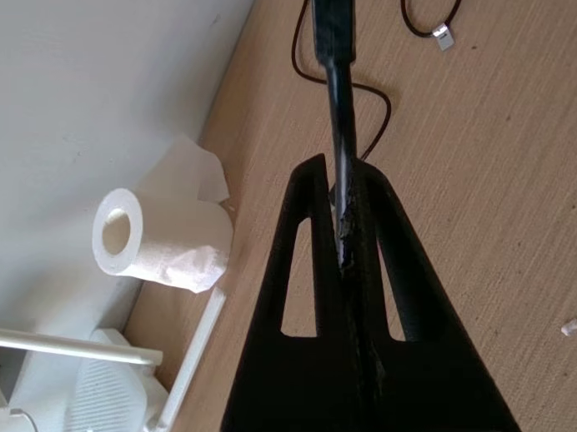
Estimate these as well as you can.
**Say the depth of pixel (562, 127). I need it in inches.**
12.6 inches.

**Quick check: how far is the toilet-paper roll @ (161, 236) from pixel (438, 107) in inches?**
9.3 inches.

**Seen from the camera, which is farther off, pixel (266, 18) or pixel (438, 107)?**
Pixel (266, 18).

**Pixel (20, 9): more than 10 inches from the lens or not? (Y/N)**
Y.

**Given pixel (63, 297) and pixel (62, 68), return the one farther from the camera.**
Pixel (63, 297).

